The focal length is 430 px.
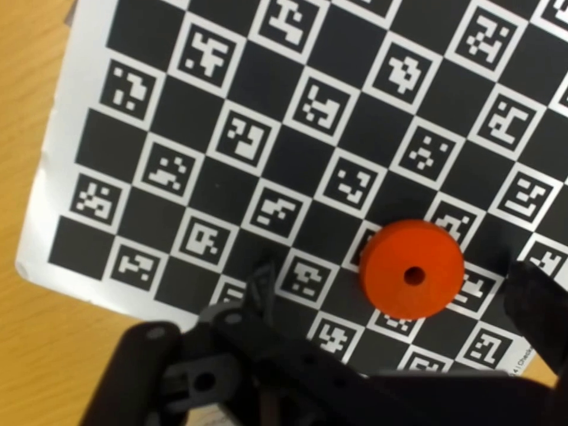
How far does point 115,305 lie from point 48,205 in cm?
4.3

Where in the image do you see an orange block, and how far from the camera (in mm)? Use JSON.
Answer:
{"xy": [412, 255], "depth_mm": 148}

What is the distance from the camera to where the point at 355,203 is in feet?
0.50

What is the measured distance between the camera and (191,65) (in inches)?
5.57

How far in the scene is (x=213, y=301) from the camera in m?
0.17

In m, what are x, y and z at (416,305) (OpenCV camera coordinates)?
(0.048, 0.033, 0.153)

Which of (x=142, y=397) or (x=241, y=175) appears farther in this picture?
(x=241, y=175)

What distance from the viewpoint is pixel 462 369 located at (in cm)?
17.3

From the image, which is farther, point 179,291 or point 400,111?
point 179,291

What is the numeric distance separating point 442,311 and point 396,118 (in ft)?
0.25

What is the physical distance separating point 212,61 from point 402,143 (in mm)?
68

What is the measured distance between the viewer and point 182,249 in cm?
16.1

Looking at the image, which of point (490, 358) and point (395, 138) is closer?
point (395, 138)

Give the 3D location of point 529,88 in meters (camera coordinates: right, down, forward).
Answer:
(0.081, -0.041, 0.139)

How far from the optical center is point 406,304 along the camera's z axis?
154 millimetres

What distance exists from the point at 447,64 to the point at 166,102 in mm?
92

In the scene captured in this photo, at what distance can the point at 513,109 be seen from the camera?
14.2cm

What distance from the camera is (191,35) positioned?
138mm
